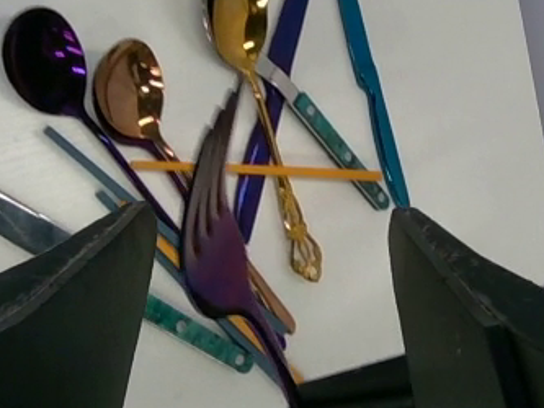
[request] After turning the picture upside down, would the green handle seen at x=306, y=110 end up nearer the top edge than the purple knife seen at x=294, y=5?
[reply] Yes.
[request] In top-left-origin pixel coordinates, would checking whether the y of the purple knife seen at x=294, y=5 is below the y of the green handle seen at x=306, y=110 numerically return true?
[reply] Yes.
